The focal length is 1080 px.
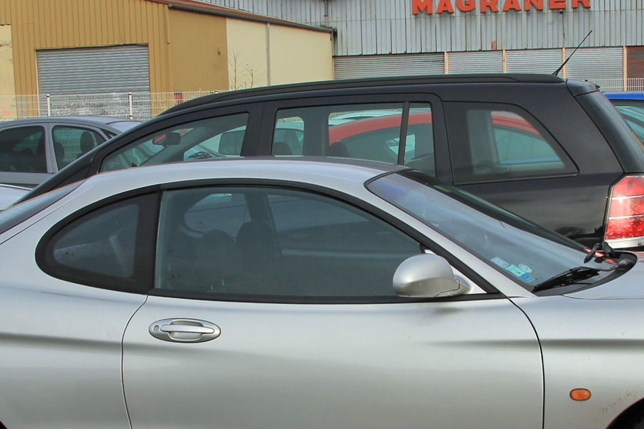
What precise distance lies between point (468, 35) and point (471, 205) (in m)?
39.7

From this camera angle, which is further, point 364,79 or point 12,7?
point 12,7

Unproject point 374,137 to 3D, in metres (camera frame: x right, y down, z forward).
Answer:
(0.29, -0.42, 5.97)

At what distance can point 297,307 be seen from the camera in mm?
3665

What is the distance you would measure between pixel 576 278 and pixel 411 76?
2.46m

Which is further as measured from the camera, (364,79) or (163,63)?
(163,63)

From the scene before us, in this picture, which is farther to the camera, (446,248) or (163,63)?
(163,63)

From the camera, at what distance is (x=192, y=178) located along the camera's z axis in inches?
157

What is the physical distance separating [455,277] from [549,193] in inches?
94.5

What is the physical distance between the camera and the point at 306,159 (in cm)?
424

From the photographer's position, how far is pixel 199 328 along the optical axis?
3701 mm

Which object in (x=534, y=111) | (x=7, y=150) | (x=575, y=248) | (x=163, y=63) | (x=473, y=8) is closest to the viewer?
(x=575, y=248)

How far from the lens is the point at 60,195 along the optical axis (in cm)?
420

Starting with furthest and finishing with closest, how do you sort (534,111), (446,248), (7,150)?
(7,150) → (534,111) → (446,248)

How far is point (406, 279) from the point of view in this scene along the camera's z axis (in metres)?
3.37

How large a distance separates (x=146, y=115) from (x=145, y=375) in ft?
98.3

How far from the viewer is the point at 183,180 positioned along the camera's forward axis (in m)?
4.01

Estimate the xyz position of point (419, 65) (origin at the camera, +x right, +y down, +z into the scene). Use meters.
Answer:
(3.96, -5.98, 43.55)

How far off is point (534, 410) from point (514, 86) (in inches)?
113

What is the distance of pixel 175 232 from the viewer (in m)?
3.94

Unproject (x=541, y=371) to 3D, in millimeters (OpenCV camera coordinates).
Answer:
(706, 505, 3403)

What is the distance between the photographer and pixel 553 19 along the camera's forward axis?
42111 mm

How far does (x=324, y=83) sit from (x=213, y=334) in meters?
2.87
